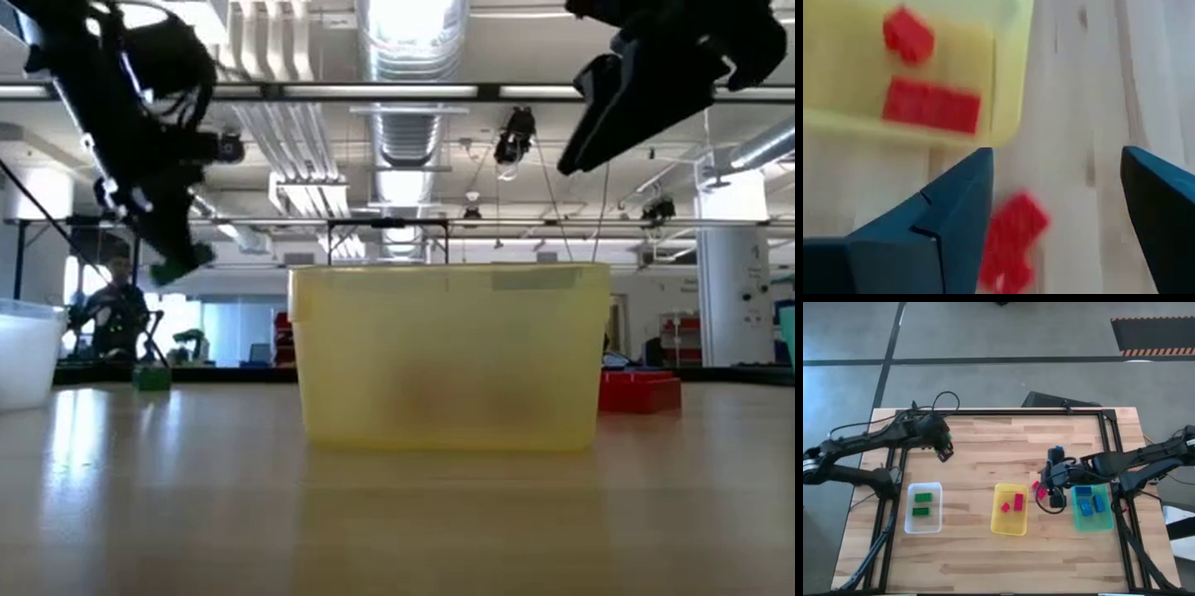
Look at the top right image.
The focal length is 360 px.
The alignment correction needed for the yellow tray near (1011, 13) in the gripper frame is 27 millimeters to the left and 27 millimeters up.
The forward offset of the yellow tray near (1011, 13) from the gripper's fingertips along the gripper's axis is 178 millimeters.
